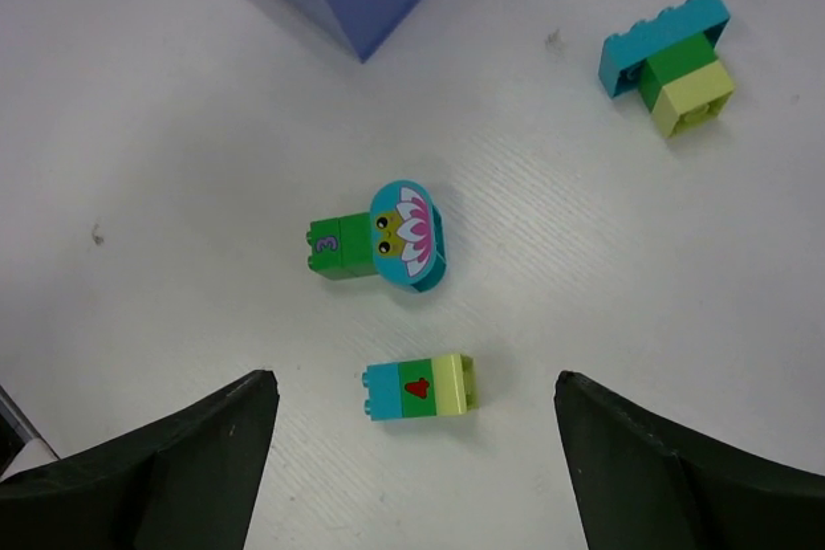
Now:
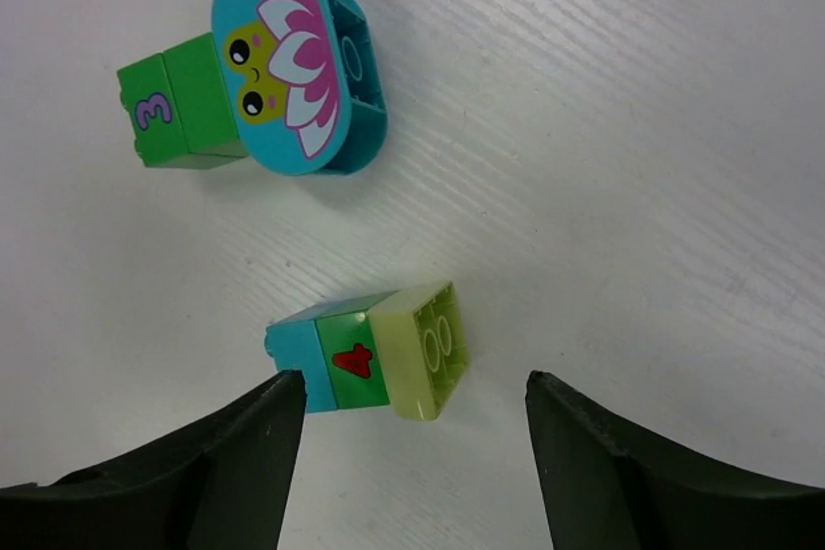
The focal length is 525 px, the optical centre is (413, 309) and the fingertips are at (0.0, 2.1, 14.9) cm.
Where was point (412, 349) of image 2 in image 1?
[456, 379]
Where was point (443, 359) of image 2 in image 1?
[468, 395]
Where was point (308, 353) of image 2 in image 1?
[390, 383]
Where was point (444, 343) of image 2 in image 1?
[468, 387]
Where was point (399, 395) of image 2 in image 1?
[443, 409]
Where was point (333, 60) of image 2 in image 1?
[431, 232]
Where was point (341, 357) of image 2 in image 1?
[410, 385]
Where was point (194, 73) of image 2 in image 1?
[354, 229]
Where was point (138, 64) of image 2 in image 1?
[324, 221]
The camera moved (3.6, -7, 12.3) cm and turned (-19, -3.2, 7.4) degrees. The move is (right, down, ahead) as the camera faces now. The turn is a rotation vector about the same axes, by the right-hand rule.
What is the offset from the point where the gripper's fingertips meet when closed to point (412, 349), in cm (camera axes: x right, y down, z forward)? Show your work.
Same point in image 1: (456, 379)
Lens distortion: small
With the camera's turn undone = (456, 379) rotated by (19, 3.2, -7.4) degrees = (484, 195)
Shift in y = 195 − 349 = -154 px
Pixels from centre = 195 − 309 = -114 px
Depth = (focal length × move down − pixels from centre × move ahead) / shift = (525 × (-7) − (-114) × 12.3) / (-154) = (-3675 − (-1402.2)) / (-154) = -2272.8 / (-154) = 14.8 cm
Right of the camera = (x − centre x) × depth / focal length = (412 − 413) × 14.8 / 525 = 0.0 cm
Down from the camera = (y − centre y) × depth / focal length = (349 − 309) × 14.8 / 525 = 1.1 cm
Offset = (right, down, depth) − fingertips = (0.0, 1.1, 14.8) − (0.0, 2.1, 14.9) = (0.0, -1.0, -0.1) cm
Between the fingers? maybe
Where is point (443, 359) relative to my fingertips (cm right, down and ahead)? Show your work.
Same point in image 1: (468, 395)
Lens distortion: small
With the camera's turn undone = (468, 395) rotated by (19, 3.2, -7.4) degrees = (498, 210)
Shift in y = 210 − 359 = -149 px
Pixels from centre = 210 − 309 = -99 px
Depth = (focal length × move down − pixels from centre × move ahead) / shift = (525 × (-7) − (-99) × 12.3) / (-149) = (-3675 − (-1217.7)) / (-149) = -2457.3 / (-149) = 16.5 cm
Right of the camera = (x − centre x) × depth / focal length = (443 − 413) × 16.5 / 525 = 0.9 cm
Down from the camera = (y − centre y) × depth / focal length = (359 − 309) × 16.5 / 525 = 1.6 cm
Offset = (right, down, depth) − fingertips = (0.9, 1.6, 16.5) − (0.0, 2.1, 14.9) = (0.9, -0.5, 1.6) cm
Between the fingers? maybe
